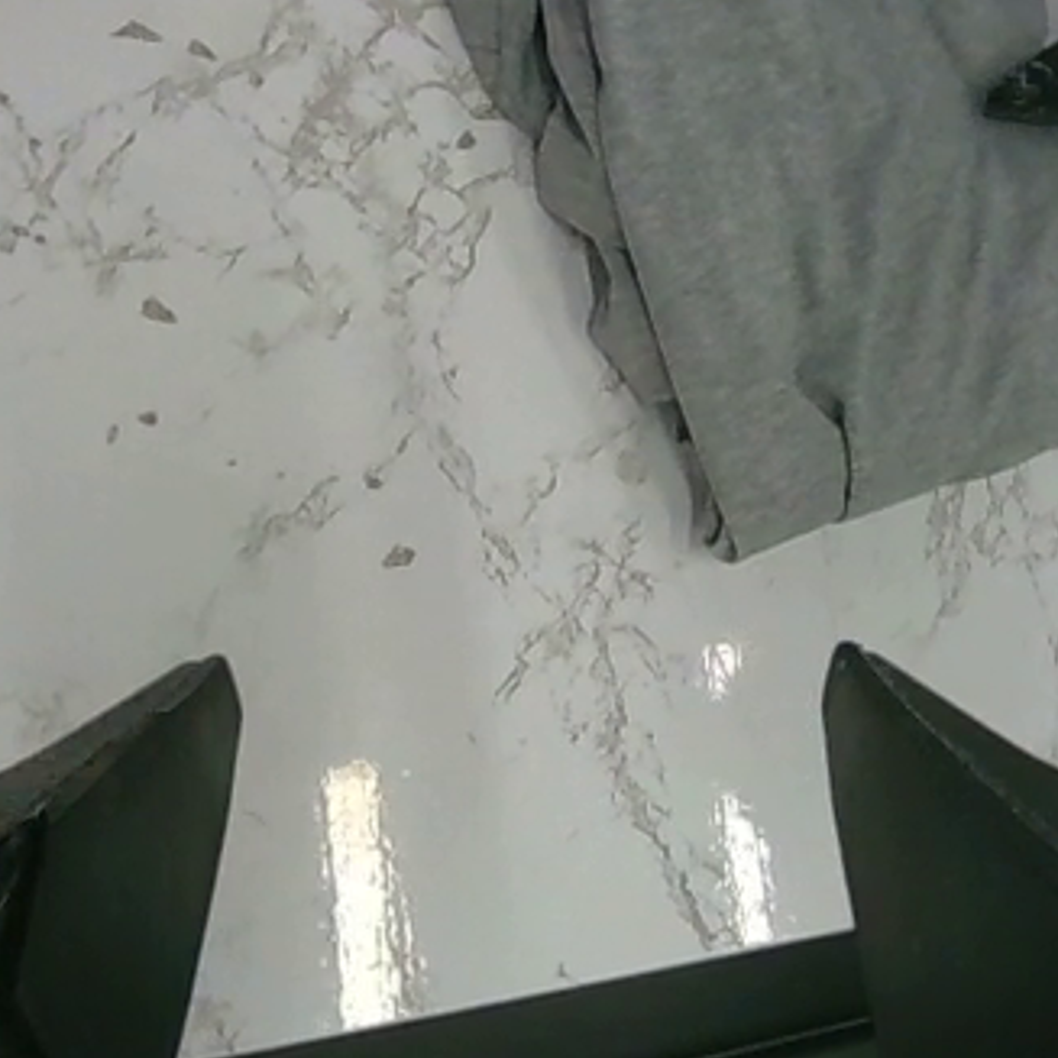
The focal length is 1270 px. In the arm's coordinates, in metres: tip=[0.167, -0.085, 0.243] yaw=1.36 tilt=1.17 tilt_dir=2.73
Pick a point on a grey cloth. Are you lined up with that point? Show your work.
Grey cloth: pixel (749, 33)
Going straight down, the gripper lands at: (172, 780)
Gap right in the picture ≈ 0.168 m
Gap up in the picture ≈ 0.256 m
Picture right, in the arm's axes = (cos(yaw), sin(yaw)) = (cos(1.36), sin(1.36)) = (0.209, 0.978)
Picture up, in the arm's axes = (-sin(yaw), cos(yaw)) = (-0.978, 0.209)
Move = gap right * picture right + gap up * picture up = 0.168 * (0.209, 0.978) + 0.256 * (-0.978, 0.209) = (-0.215, 0.218) m
New position = tip + move = (0.167, -0.085) + (-0.215, 0.218) = (-0.048, 0.133) m
Distance to move = sqrt((-0.215)^2 + 0.218^2) = 0.306 m
Lined up (within 0.02 m)? 0.306 >= 0.02, so no
